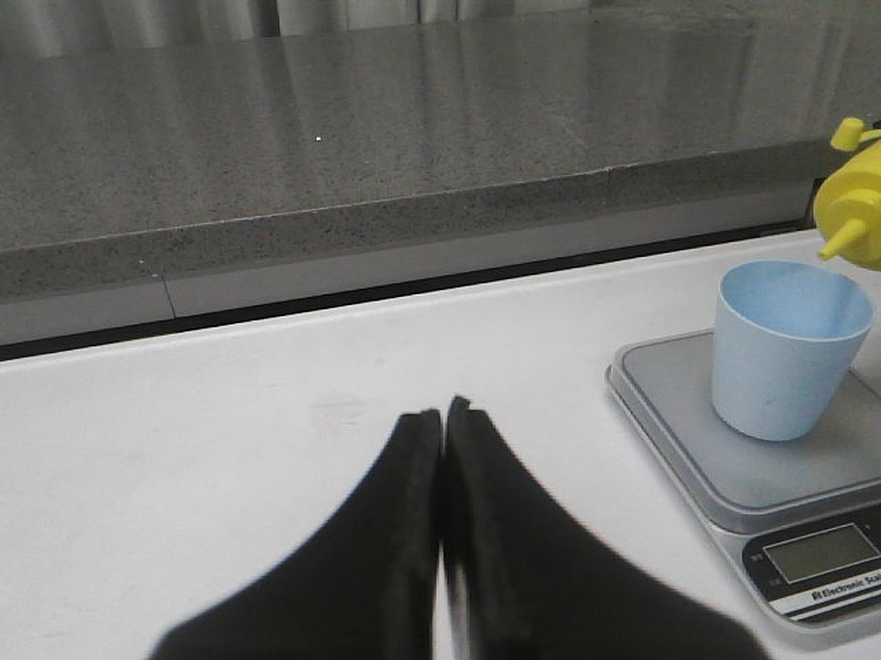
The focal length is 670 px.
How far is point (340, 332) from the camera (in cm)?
55.4
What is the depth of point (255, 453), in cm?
44.6
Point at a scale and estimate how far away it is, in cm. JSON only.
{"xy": [790, 509], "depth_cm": 34.9}
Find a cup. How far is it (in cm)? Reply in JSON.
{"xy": [793, 322], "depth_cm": 39.2}
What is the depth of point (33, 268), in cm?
50.5
